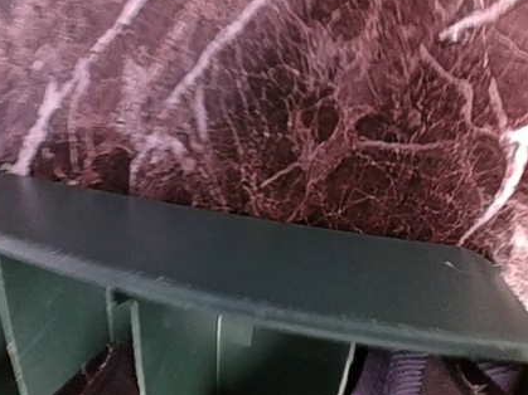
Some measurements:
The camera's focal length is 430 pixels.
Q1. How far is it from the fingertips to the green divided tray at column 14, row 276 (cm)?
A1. About 10.2 cm

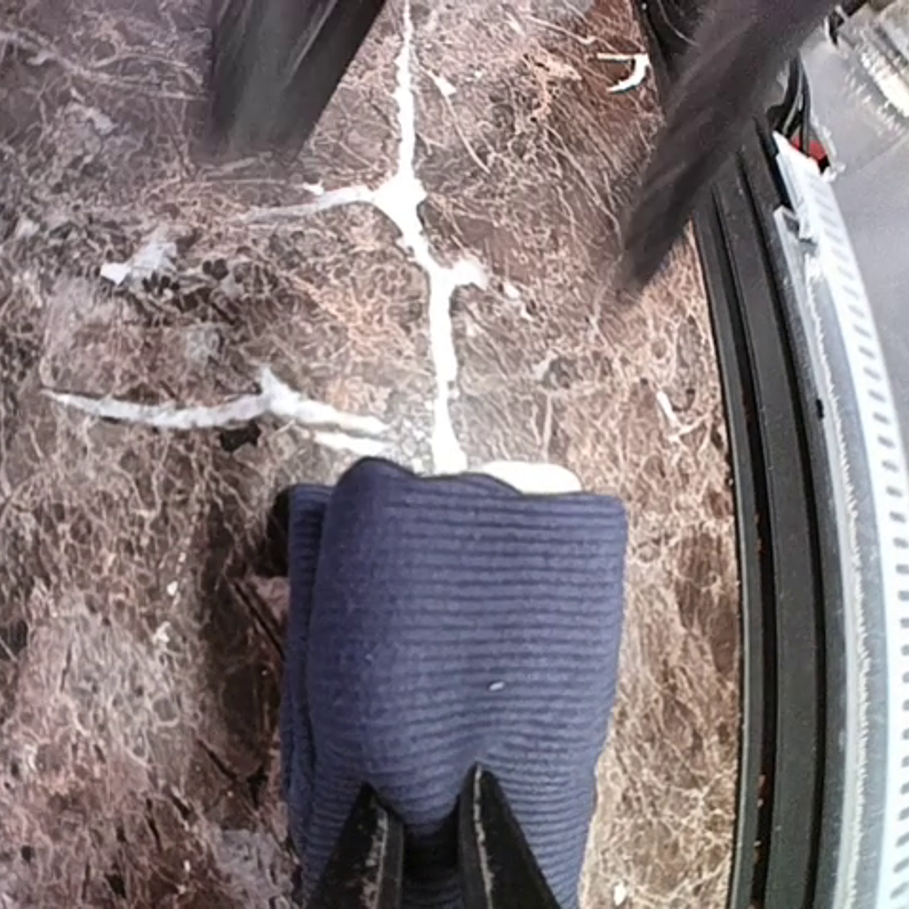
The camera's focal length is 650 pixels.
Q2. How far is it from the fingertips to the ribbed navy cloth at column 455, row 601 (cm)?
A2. About 3.6 cm

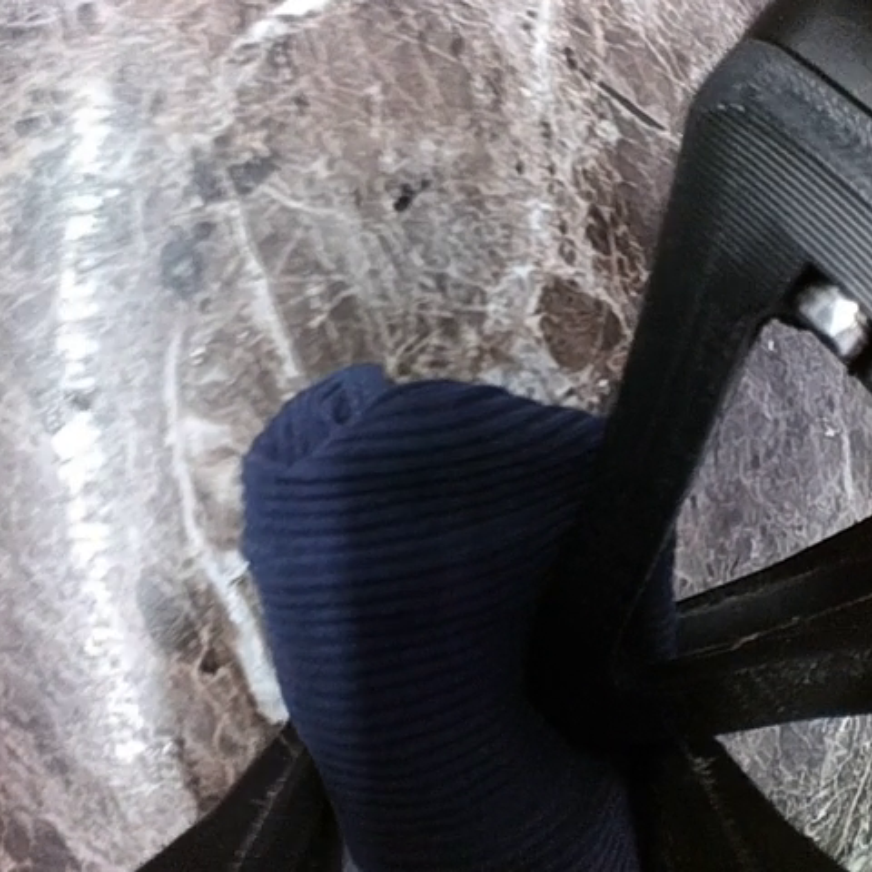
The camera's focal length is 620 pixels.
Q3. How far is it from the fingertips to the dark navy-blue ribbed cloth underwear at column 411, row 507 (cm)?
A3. About 4.8 cm

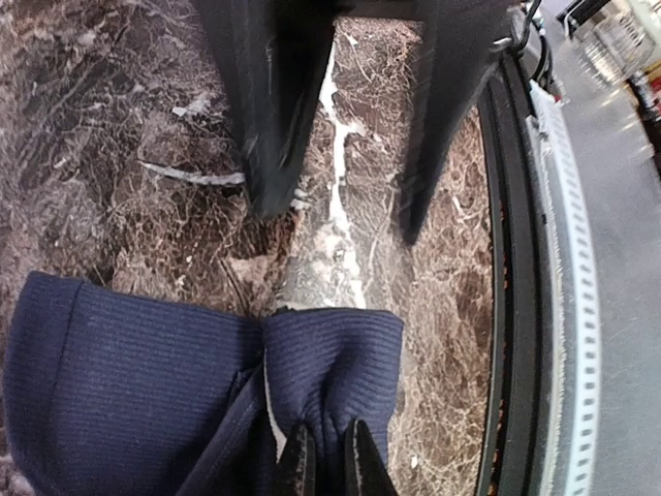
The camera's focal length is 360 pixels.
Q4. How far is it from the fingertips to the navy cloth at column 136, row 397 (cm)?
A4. About 6.3 cm

